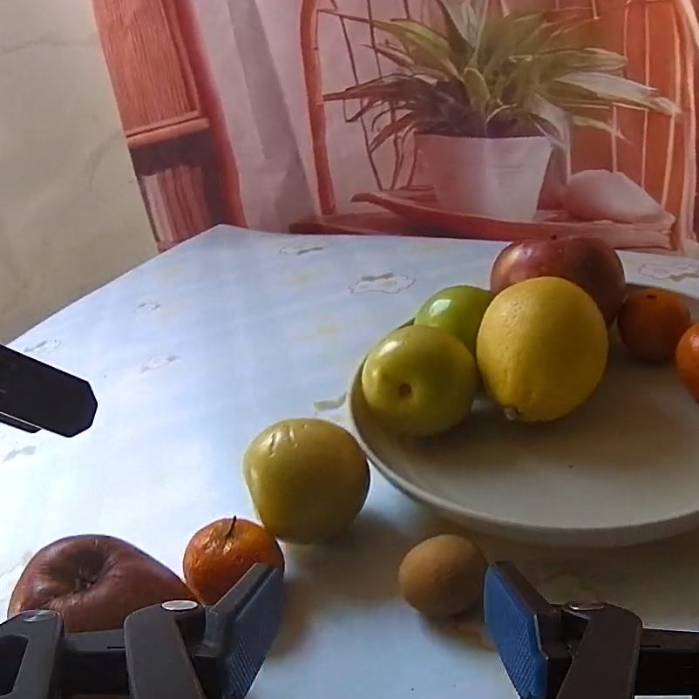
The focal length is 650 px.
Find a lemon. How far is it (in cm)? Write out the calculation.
Position in the image: (543, 348)
Endpoints: (521, 281), (565, 415)
Span in the image = √((565 - 521)² + (415 - 281)²) = 141 px
Actual span ≈ 5.9 cm
Depth = focal length · actual span / span in the image = 650 · 5.9 / 141 = 27.2 cm
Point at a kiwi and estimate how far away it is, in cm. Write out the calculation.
Position in the image: (443, 574)
Endpoints: (433, 620), (449, 534)
Span in the image = √((449 - 433)² + (620 - 534)²) = 87 px
Actual span ≈ 2.8 cm
Depth = focal length · actual span / span in the image = 650 · 2.8 / 87 = 20.9 cm
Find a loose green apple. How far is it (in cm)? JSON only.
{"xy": [308, 481], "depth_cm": 23.2}
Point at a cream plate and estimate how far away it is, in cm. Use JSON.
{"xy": [587, 485], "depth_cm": 24.3}
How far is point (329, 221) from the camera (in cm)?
73.7
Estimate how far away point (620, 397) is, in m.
0.29
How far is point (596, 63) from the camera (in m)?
0.48
